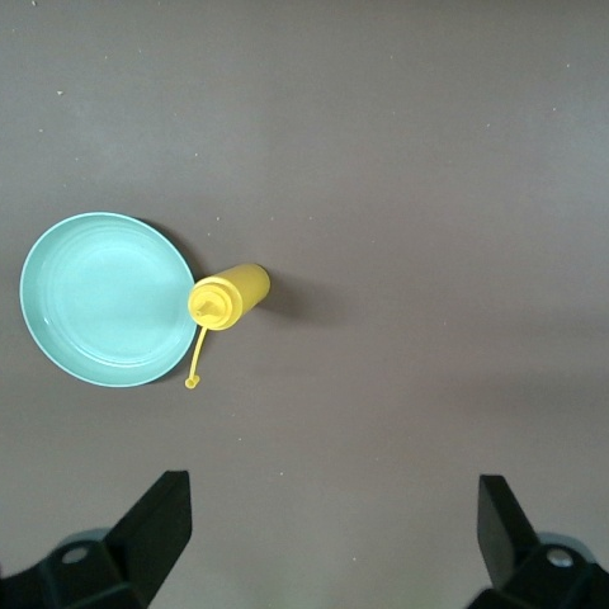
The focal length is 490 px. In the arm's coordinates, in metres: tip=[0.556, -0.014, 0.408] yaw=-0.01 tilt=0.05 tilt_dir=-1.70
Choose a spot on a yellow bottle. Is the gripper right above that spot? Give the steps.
Yellow bottle: at (225, 294)
Going straight down, the gripper lands at: (360, 299)
Error right in the picture ≈ -0.111 m
Error up in the picture ≈ 0.029 m
Picture right, in the arm's axes = (cos(yaw), sin(yaw)) = (cos(-0.01), sin(-0.01)) = (1.000, -0.010)
Picture up, in the arm's axes = (-sin(yaw), cos(yaw)) = (0.010, 1.000)
Move = error right * picture right + error up * picture up = -0.111 * (1.000, -0.010) + 0.029 * (0.010, 1.000) = (-0.111, 0.030) m
Goal = tip + move = (0.556, -0.014) + (-0.111, 0.030) = (0.445, 0.016) m
Length of the move = sqrt((-0.111)^2 + 0.030^2) = 0.115 m
Lined up (within 0.02 m)? 0.115 >= 0.02, so no
